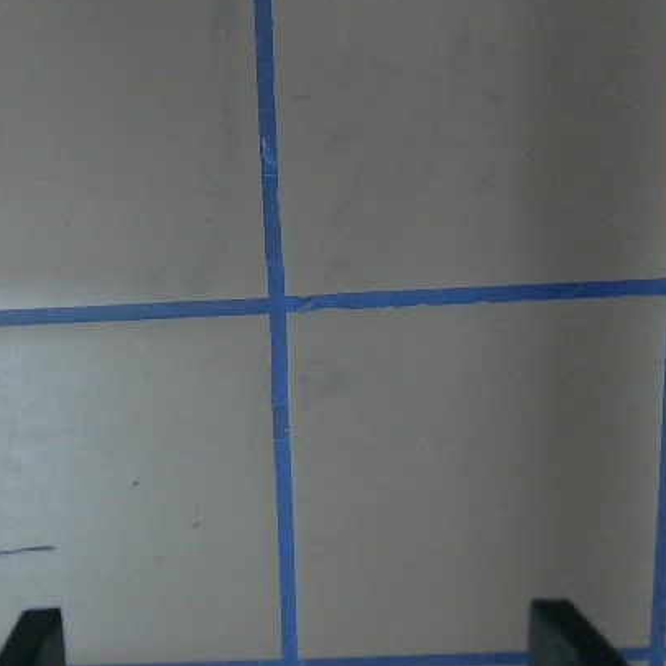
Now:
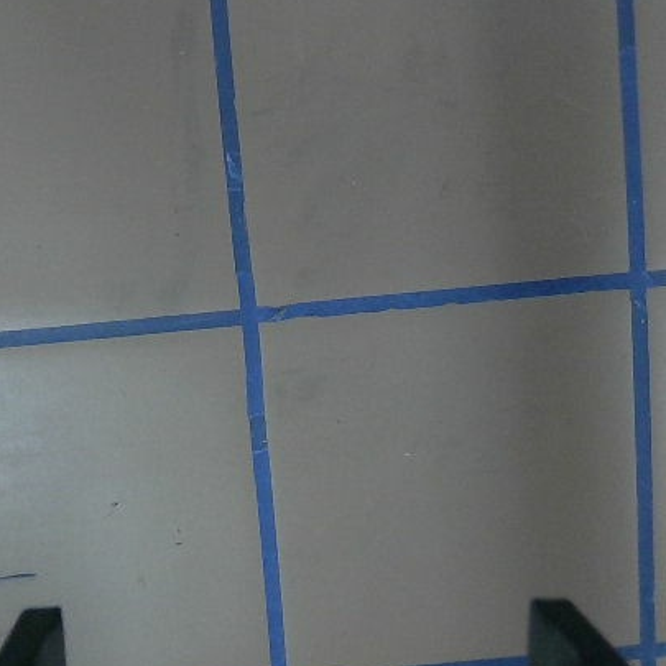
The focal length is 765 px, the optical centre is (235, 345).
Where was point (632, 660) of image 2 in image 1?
[638, 661]
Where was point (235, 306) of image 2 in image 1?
[264, 294]
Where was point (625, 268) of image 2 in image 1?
[665, 274]
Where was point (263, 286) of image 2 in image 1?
[293, 276]
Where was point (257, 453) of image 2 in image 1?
[278, 441]
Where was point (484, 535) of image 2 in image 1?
[501, 533]
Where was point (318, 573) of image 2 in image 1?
[332, 561]
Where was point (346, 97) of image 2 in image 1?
[389, 84]
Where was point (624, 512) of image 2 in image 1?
[643, 517]
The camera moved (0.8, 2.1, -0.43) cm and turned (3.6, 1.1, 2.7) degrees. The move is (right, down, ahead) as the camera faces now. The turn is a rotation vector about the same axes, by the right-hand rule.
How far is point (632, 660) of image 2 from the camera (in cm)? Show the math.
Match in image 1: (638, 661)
Lens distortion: small
Without the rotation = (638, 661) rotated by (-3.6, -1.1, -2.7) degrees = (646, 696)
Shift in y = 696 - 660 = 36 px
Pixels from centre = 696 - 345 = 351 px
Depth = (focal length * move down - pixels from centre * move ahead) / shift = (765 * 2.1 - 351 * (-0.43)) / 36 = (1606.5 - (-150.93)) / 36 = 1757.43 / 36 = 48.8 cm
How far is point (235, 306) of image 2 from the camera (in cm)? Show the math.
Match in image 1: (264, 294)
Lens distortion: small
Without the rotation = (264, 294) rotated by (-3.6, -1.1, -2.7) degrees = (248, 341)
Shift in y = 341 - 306 = 35 px
Pixels from centre = 341 - 345 = -4 px
Depth = (focal length * move down - pixels from centre * move ahead) / shift = (765 * 2.1 - (-4) * (-0.43)) / 35 = (1606.5 - 1.72) / 35 = 1604.78 / 35 = 45.9 cm
